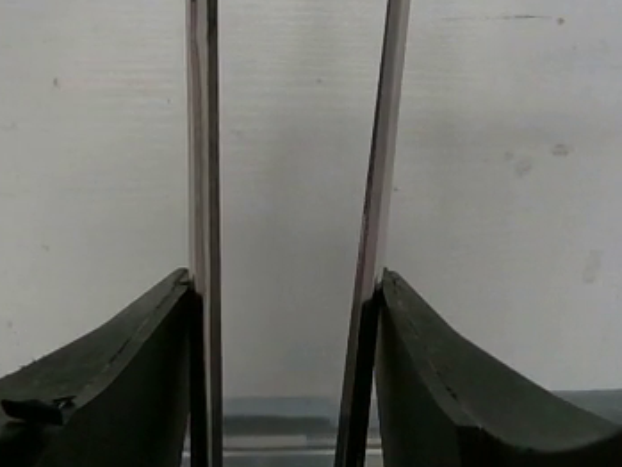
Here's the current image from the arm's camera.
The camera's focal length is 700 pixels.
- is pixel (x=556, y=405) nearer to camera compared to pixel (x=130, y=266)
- yes
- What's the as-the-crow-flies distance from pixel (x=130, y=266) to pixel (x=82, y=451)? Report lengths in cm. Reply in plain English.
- Looks like 20.8 centimetres.
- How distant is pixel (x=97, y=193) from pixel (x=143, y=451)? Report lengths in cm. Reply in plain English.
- roughly 18.2 centimetres
